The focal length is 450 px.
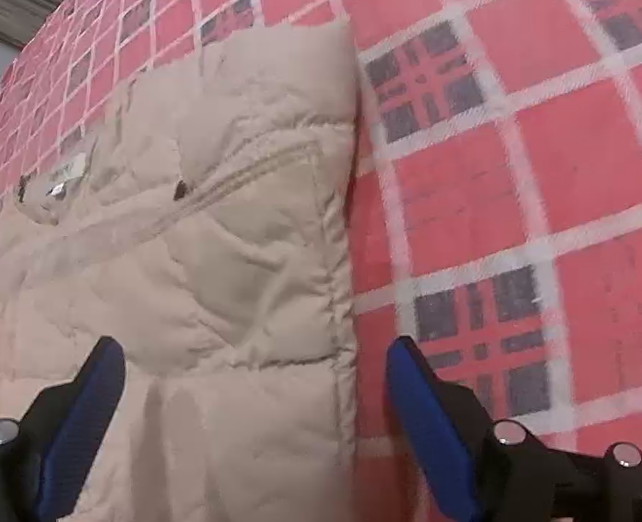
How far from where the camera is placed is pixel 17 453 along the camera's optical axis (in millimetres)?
67

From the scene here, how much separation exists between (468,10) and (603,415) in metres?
0.17

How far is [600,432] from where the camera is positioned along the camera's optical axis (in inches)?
4.24

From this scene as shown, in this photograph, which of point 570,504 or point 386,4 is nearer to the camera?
point 570,504

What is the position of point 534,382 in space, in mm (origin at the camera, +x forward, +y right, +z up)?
(124, 67, -38)

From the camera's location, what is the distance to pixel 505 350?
5.18 inches

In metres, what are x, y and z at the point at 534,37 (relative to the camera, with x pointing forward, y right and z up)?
(0.149, 0.089, 0.087)

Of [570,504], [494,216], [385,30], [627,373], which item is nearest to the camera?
[570,504]

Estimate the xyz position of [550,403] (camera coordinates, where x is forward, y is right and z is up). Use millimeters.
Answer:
(120, 72, -43)

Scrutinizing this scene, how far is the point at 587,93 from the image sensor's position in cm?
13.4

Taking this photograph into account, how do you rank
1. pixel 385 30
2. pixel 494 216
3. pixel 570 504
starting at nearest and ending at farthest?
pixel 570 504 → pixel 494 216 → pixel 385 30

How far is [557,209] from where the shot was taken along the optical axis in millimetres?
133

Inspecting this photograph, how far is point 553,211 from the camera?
0.13 m

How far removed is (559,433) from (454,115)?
0.392 ft

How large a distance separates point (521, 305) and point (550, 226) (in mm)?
27

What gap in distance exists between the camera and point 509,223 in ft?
0.46

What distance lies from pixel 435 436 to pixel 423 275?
69mm

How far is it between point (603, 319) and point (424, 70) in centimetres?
12.1

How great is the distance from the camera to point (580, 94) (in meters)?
0.14

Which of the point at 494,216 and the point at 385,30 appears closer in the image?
the point at 494,216

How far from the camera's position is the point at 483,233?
0.14m

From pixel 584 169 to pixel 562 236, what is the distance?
2.5 cm

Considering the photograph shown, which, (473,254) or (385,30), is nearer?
(473,254)
